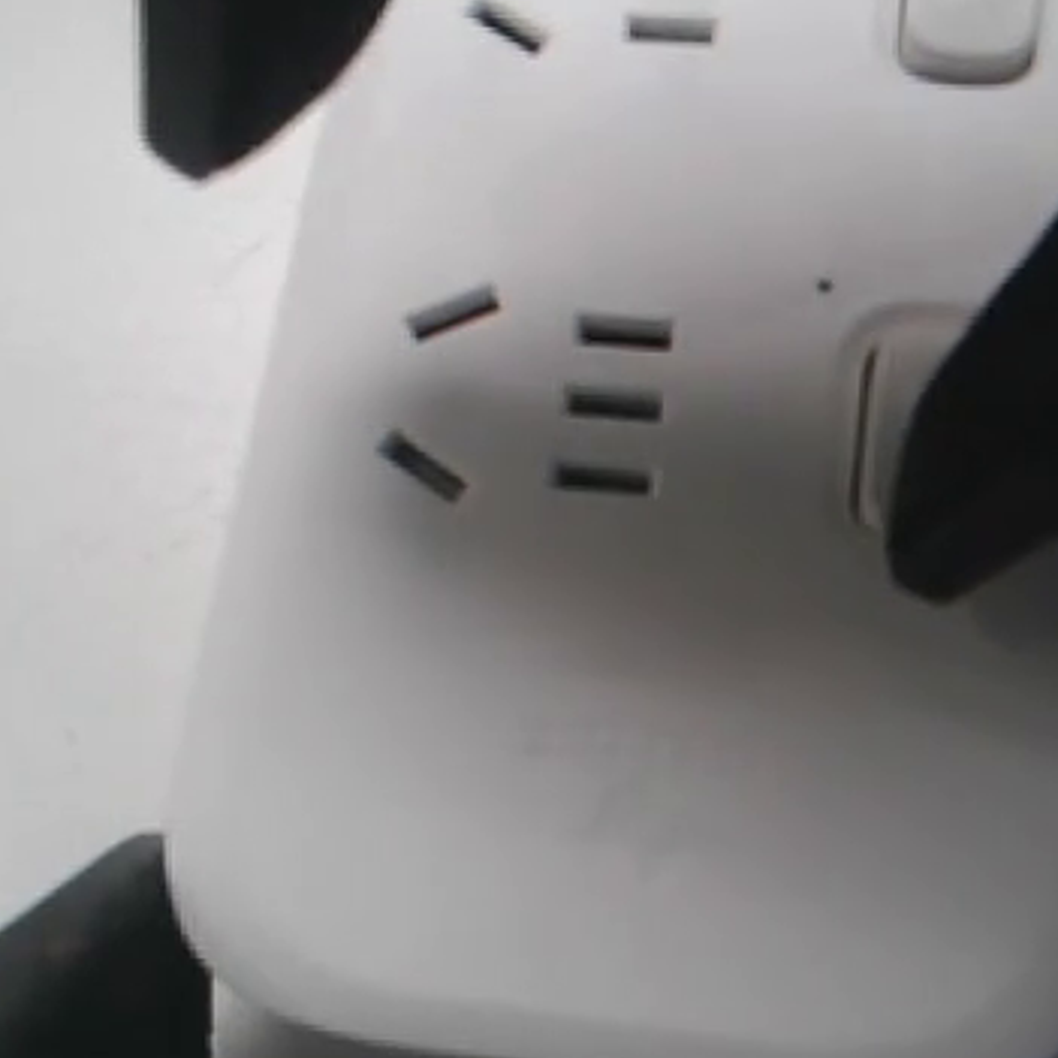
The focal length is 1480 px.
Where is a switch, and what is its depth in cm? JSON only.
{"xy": [972, 4], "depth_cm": 12.8}
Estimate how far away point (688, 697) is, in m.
0.106
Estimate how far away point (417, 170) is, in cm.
12.5
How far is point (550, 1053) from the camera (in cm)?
9.8
